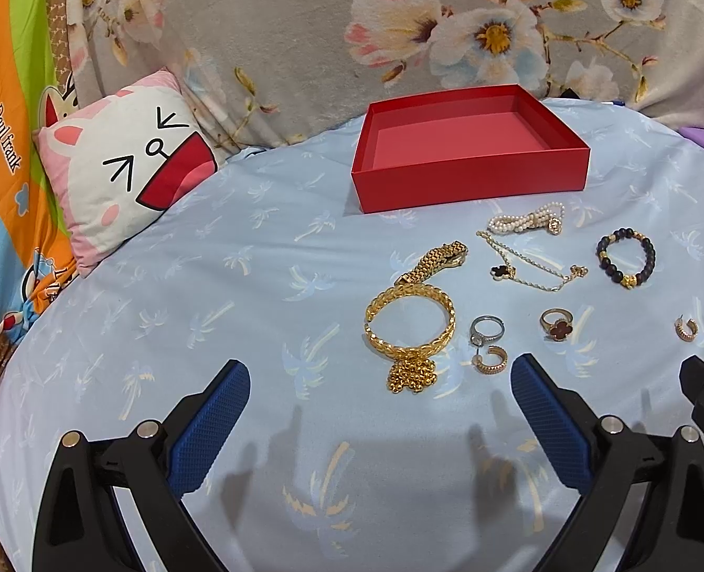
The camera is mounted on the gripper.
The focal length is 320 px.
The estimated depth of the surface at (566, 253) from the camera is 20.5 centimetres.
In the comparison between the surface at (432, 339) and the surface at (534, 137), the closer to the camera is the surface at (432, 339).
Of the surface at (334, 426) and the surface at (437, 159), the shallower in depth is the surface at (334, 426).
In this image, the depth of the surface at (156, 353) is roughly 23.2 centimetres.
